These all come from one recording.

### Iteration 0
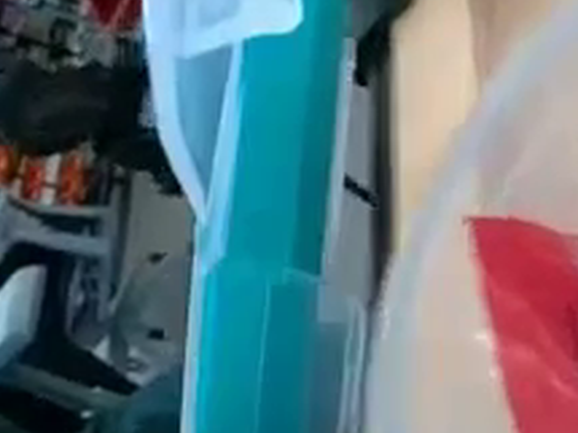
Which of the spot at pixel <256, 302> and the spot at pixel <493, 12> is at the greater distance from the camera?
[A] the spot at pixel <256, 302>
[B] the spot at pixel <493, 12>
[B]
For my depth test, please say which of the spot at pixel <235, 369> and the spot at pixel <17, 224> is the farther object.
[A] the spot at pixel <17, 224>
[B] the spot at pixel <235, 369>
[A]
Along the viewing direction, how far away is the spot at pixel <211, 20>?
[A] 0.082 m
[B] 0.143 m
[A]

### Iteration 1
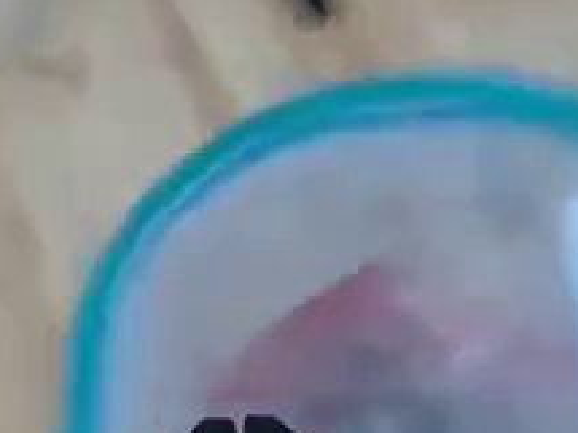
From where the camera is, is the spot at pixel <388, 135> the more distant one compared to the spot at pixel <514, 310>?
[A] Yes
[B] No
[A]
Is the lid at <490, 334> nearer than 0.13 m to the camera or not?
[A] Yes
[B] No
[B]
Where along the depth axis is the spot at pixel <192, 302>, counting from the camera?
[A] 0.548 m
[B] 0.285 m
[B]
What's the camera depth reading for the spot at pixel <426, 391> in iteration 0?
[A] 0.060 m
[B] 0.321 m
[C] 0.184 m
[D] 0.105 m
[B]

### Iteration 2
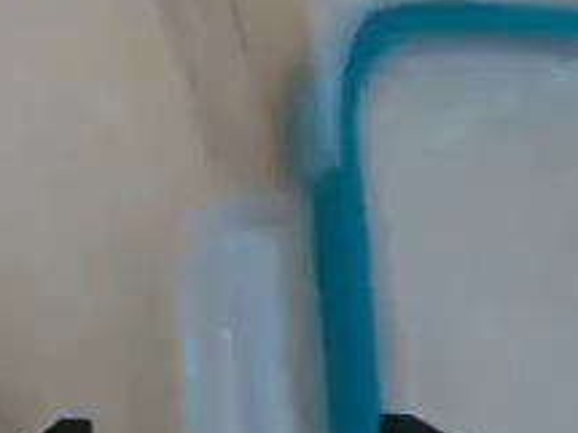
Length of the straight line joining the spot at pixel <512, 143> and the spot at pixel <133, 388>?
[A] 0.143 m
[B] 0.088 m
[B]
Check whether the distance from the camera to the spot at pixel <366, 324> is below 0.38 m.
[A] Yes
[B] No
[A]
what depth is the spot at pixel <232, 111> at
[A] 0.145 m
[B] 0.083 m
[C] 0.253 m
[A]

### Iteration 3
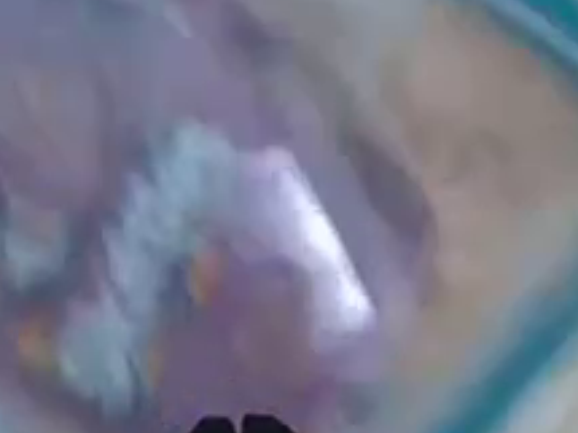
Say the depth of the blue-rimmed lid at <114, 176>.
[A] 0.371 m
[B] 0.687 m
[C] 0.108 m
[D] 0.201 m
[D]
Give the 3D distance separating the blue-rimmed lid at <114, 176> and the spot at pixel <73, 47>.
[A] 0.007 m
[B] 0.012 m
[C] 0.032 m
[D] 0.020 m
[C]
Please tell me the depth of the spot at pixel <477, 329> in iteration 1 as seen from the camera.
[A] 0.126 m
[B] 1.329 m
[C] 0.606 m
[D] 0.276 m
[D]
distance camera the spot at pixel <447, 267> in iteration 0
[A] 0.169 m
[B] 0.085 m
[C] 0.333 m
[C]
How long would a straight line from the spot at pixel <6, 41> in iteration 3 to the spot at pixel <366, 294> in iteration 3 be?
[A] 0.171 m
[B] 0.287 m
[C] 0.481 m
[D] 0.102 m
[D]
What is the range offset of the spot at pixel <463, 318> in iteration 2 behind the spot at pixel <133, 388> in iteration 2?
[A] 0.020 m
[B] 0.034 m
[B]
